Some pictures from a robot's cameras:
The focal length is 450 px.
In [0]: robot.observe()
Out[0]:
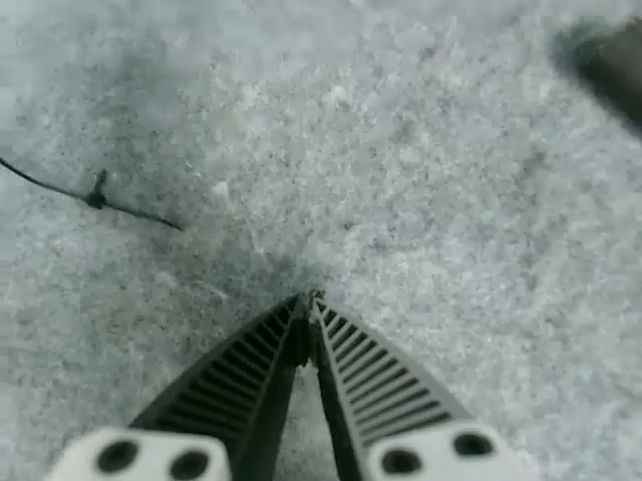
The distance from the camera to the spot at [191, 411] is 8.7 centimeters.
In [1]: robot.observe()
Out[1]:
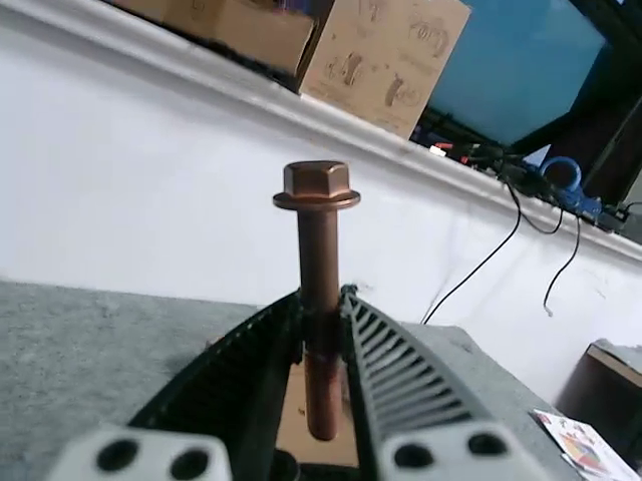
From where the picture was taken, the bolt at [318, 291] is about 12.3 centimeters away.
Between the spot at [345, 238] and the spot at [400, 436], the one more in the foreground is the spot at [400, 436].
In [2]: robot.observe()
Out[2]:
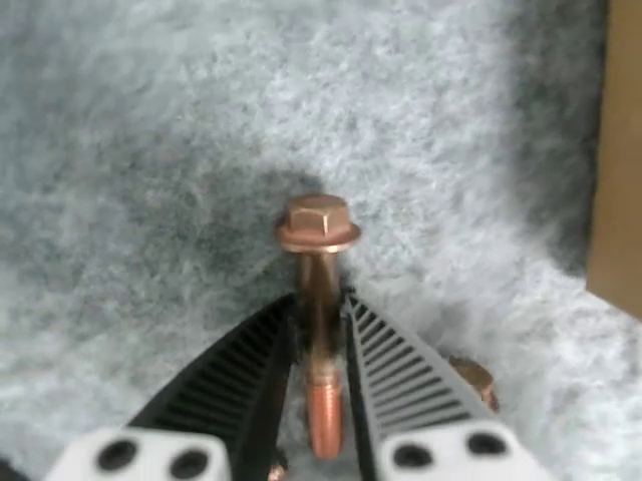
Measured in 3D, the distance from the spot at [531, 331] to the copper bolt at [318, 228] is 6.8 centimeters.
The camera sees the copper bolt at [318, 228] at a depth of 9.8 centimeters.
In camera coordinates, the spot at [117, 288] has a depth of 11.7 centimeters.
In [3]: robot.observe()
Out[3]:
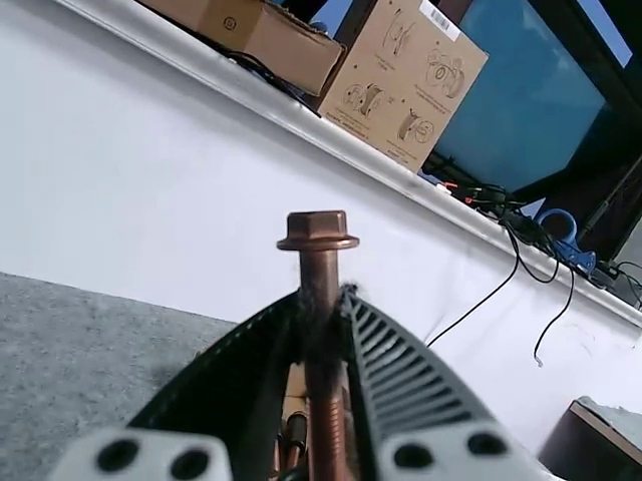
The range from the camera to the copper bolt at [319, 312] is 12.7 centimeters.
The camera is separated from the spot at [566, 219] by 83.0 centimeters.
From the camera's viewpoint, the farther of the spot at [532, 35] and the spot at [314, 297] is the spot at [532, 35].
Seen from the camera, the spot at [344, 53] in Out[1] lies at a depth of 48.6 centimeters.
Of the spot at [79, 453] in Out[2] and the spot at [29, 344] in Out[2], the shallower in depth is the spot at [79, 453] in Out[2].
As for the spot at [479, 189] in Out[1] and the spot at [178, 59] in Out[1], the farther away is the spot at [479, 189] in Out[1].
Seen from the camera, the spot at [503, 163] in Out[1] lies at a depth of 64.7 centimeters.
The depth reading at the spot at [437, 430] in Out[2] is 7.6 centimeters.
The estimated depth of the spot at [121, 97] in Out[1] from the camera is 41.9 centimeters.
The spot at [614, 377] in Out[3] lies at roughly 107.8 centimeters from the camera.
